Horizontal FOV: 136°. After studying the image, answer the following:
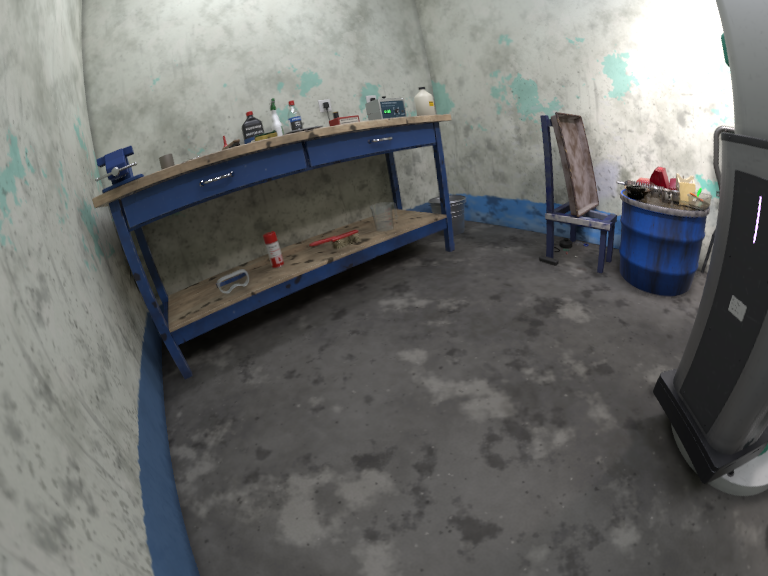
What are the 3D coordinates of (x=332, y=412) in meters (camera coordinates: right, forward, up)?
(-0.162, 0.958, -0.392)

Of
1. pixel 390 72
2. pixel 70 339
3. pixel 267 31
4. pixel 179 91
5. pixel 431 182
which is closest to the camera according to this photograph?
pixel 70 339

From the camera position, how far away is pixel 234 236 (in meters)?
1.72

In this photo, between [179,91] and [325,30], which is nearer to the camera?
[179,91]

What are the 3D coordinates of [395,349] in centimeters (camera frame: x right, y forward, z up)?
(4.4, 120.8, -23.3)

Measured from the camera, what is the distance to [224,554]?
523mm

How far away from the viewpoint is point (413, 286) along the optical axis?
1.67 m

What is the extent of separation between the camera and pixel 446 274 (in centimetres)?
172.9

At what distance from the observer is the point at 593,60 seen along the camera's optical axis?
1.24 meters

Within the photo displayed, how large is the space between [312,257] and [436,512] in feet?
4.21

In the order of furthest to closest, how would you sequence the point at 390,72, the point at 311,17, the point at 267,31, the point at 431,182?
the point at 431,182 → the point at 390,72 → the point at 311,17 → the point at 267,31

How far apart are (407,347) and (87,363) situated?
3.461ft

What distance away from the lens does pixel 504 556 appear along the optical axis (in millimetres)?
468

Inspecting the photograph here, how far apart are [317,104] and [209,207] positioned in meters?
0.92

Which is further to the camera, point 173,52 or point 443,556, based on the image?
point 173,52

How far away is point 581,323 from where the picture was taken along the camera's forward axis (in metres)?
1.11

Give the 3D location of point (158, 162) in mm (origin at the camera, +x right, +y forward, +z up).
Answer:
(-1201, 1340, 668)

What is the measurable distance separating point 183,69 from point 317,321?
1.59m

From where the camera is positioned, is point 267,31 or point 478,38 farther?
point 478,38

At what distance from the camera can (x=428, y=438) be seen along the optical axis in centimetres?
80.9

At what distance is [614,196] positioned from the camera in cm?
153.0

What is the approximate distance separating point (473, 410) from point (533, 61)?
2.02 m

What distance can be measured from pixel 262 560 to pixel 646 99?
7.936ft
